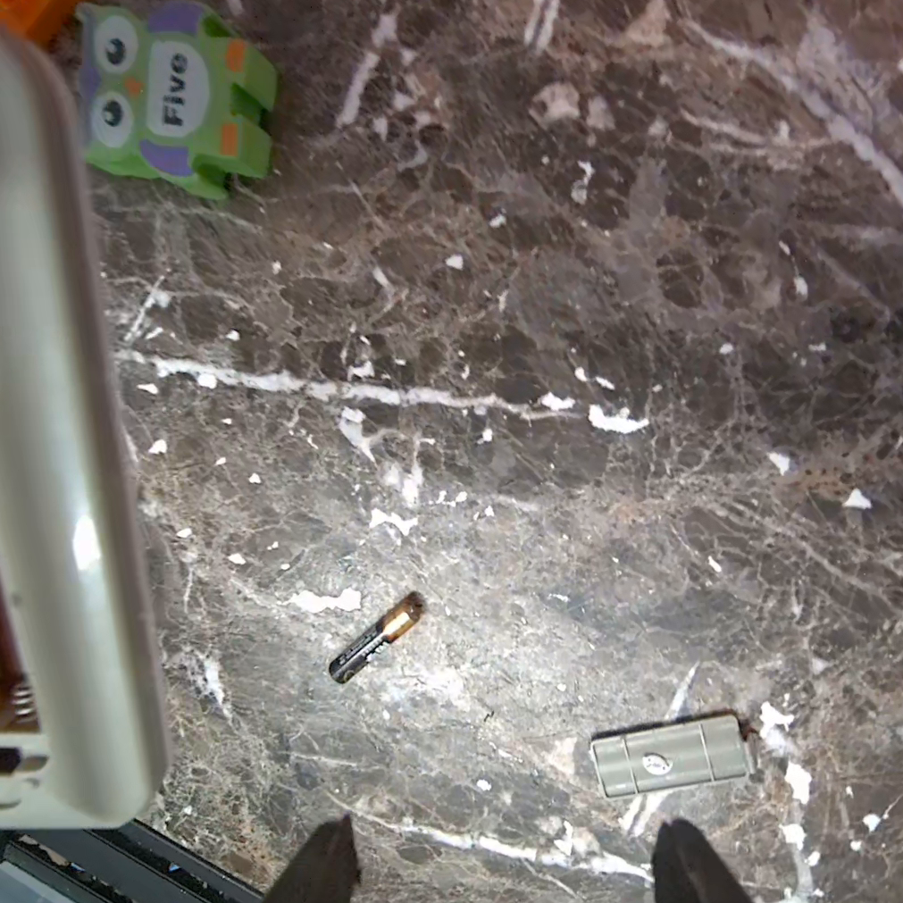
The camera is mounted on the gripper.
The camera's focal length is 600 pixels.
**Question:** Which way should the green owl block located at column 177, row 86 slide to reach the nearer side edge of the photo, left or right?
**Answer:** left

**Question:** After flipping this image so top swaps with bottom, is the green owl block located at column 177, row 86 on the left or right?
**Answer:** left

